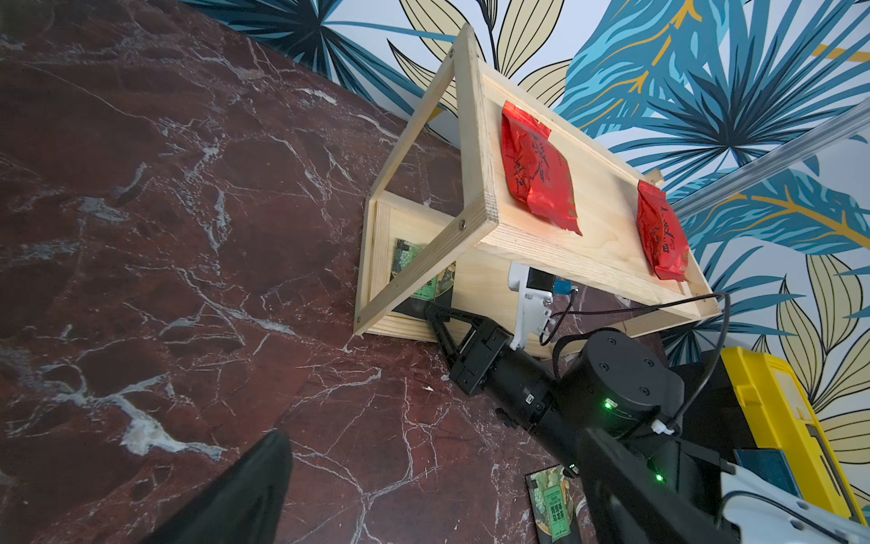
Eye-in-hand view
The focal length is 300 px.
In the photo, does the red tea bag at x=536, y=167 appear to the left of the hand?
nope
Compute the distance along the gripper's forward axis from the finger tips to the red tea bag at x=536, y=167. Tell me briefly.
15.6 centimeters.
How far should the fingers shift up or down, in the wrist frame, to be in line with the red tea bag at x=536, y=167? Answer in a sentence.
Moving 5.3 centimeters up aligns it.
